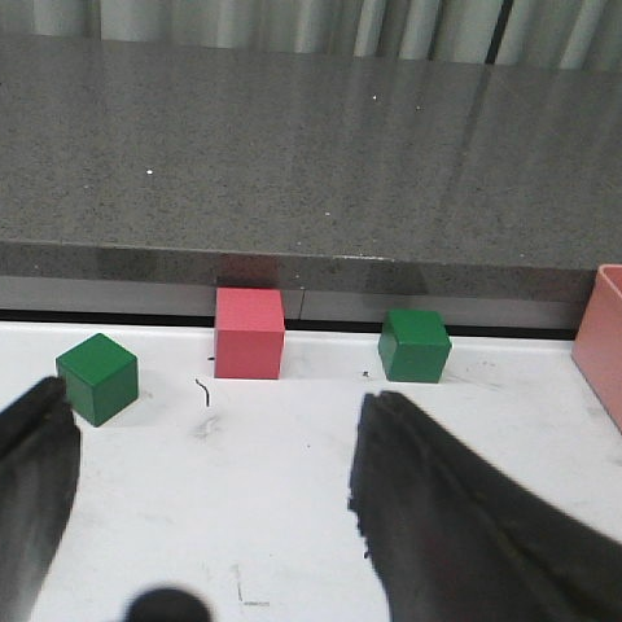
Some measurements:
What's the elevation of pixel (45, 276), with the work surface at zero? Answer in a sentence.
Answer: Its height is 2.1 inches.
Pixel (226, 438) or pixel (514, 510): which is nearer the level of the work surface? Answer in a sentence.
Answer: Pixel (226, 438) is lower.
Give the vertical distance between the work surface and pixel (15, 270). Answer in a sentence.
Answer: Its height is 2.3 inches.
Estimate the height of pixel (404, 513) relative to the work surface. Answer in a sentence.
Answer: It's 13.2 inches up.
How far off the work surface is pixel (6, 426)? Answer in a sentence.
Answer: Its height is 13.6 inches.
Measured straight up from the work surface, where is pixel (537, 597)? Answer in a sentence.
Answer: Its height is 13.9 inches.
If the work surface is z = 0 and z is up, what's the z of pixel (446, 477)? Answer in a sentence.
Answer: Its height is 13.7 inches.
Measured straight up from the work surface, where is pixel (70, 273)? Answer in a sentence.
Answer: Its height is 2.3 inches.
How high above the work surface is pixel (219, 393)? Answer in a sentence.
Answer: Its height is 0.0 inches.
